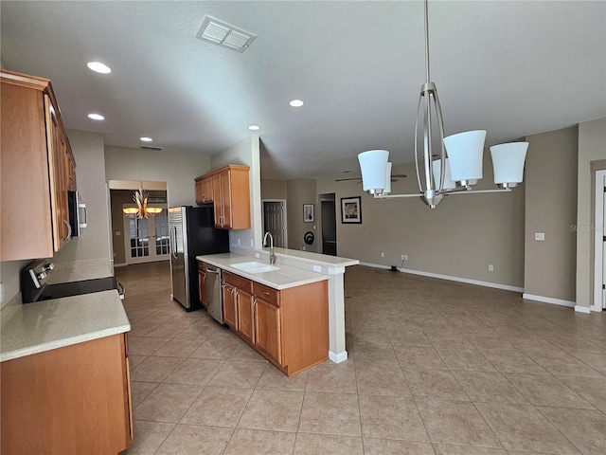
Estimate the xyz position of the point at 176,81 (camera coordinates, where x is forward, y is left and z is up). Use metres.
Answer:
(2.43, 1.09, 1.26)

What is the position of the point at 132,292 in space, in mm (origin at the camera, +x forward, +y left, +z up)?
(5785, 3500, -1328)

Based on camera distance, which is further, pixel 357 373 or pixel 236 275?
pixel 236 275

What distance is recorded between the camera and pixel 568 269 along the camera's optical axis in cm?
422

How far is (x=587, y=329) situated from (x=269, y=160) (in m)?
5.53

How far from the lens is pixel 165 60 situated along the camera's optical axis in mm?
2100

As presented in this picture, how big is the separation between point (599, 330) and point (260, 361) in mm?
4030

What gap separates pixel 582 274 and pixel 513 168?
386cm

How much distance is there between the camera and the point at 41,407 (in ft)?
4.68

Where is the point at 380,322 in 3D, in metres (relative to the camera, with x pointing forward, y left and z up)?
(3.80, -1.04, -1.28)

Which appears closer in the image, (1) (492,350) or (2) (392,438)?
(2) (392,438)

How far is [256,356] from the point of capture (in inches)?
116

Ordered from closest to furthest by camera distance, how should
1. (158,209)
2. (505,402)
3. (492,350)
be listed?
(505,402) → (492,350) → (158,209)

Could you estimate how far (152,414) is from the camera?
2.10m

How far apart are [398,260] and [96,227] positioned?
20.3ft

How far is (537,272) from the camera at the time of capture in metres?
4.52

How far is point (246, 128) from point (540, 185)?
4.55 metres

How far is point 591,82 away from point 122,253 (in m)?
11.0

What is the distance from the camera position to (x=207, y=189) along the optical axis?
15.1ft

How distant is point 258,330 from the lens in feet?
9.24

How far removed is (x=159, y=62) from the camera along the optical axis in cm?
213

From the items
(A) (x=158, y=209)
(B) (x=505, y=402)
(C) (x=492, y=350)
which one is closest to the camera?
(B) (x=505, y=402)

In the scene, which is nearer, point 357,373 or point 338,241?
point 357,373
